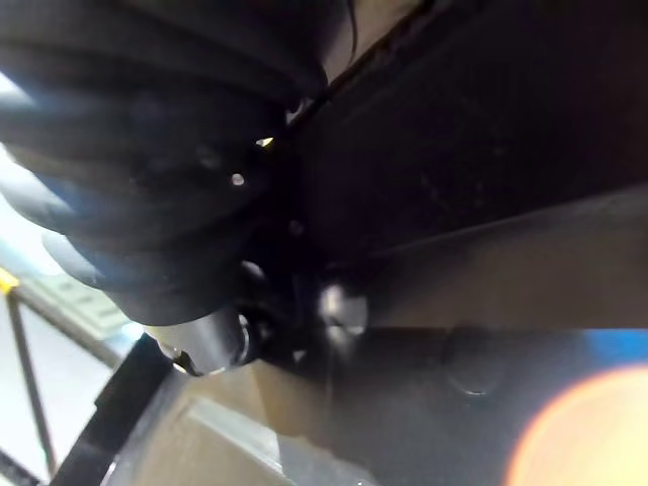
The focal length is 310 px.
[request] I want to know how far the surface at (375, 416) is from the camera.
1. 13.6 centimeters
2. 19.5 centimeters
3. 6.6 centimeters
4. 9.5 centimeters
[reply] 3
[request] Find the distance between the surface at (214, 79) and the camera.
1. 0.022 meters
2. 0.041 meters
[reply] 2
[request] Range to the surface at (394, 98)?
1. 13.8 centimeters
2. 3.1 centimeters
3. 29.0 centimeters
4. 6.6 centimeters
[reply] 4
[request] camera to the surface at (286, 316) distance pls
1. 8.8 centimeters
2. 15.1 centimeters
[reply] 1
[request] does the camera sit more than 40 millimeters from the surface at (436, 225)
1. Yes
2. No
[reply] 1
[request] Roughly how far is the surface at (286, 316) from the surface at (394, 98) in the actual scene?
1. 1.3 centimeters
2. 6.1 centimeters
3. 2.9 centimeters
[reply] 2
